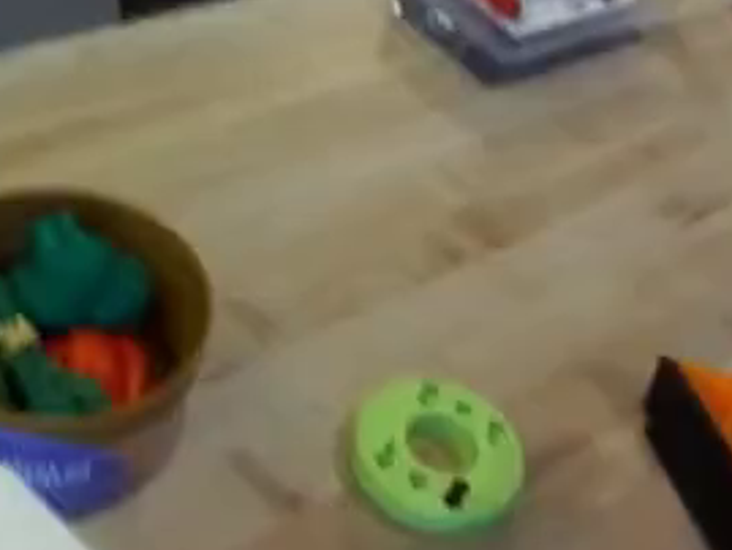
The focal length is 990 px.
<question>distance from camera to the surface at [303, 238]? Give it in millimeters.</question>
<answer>618 millimeters</answer>
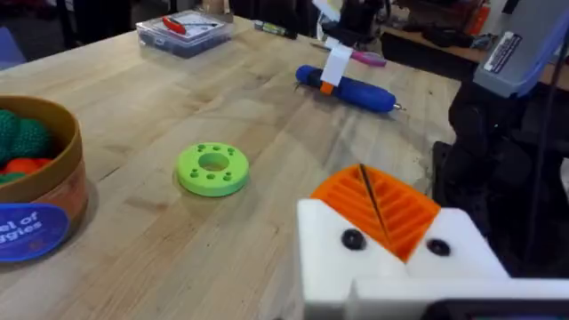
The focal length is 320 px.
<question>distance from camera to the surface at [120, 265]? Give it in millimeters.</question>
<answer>296 millimeters</answer>
